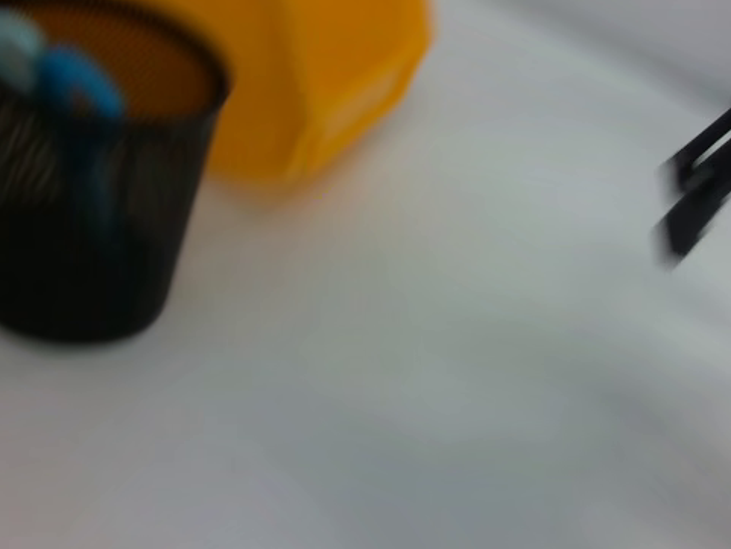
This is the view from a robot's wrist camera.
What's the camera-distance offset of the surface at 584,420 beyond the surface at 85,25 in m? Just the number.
0.072
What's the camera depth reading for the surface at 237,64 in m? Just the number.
0.387
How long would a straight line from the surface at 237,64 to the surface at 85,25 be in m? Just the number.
0.074
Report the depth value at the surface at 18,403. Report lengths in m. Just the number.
0.307
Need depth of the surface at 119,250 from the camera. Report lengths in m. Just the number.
0.307
